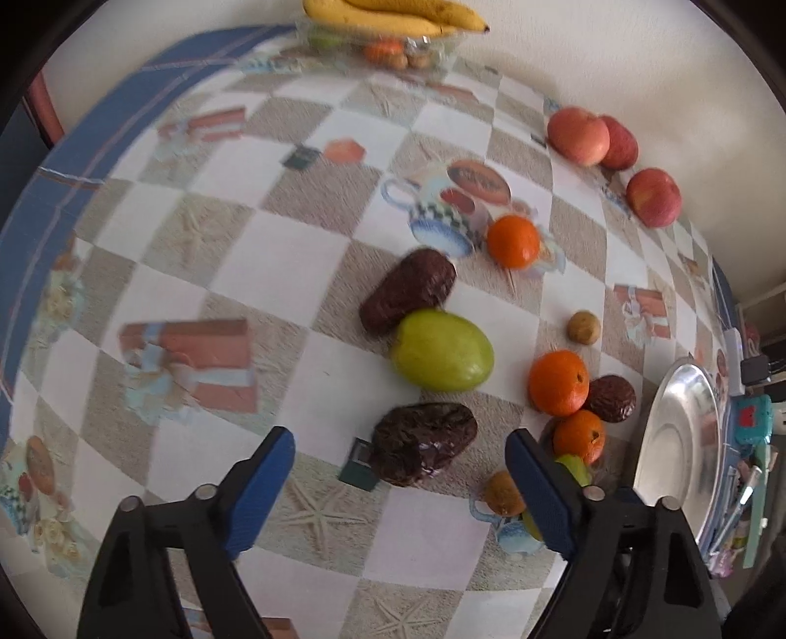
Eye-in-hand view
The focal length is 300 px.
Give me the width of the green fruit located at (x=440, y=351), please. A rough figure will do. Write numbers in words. five centimetres
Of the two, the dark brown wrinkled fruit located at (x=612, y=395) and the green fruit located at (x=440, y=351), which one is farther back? the dark brown wrinkled fruit
